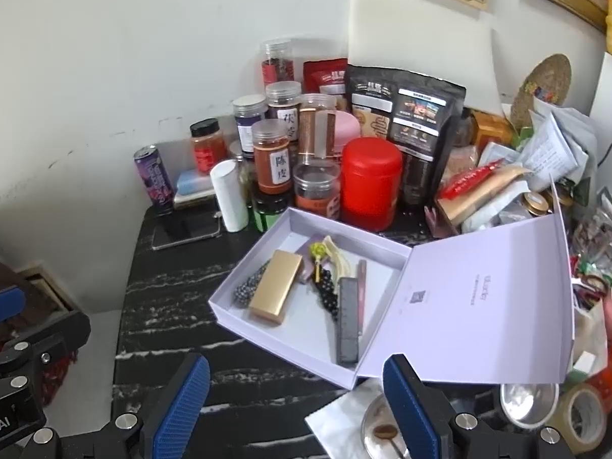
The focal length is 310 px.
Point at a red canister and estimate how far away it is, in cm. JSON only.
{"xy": [371, 161], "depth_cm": 44.5}
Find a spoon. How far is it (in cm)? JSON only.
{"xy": [385, 432], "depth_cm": 31.2}
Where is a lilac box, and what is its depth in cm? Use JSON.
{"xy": [478, 307], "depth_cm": 27.4}
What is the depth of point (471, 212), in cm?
46.3
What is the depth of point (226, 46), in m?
0.46
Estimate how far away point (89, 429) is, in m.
0.59
